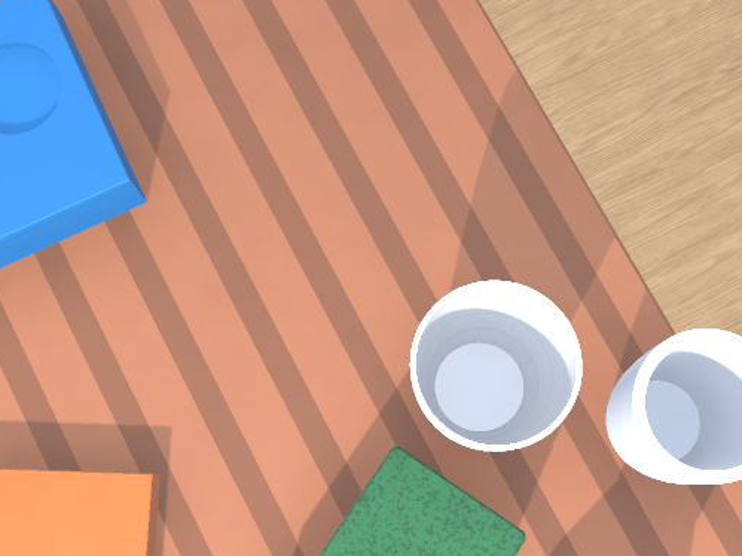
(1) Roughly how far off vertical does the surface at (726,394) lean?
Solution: 5°
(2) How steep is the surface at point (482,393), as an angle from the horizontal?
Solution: 0°
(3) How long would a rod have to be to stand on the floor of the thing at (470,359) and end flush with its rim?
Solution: 0.072 meters
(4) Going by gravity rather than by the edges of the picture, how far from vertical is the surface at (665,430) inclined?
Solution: 90°
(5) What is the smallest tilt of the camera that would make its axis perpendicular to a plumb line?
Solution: 77°
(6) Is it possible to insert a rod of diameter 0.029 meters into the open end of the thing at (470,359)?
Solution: Yes
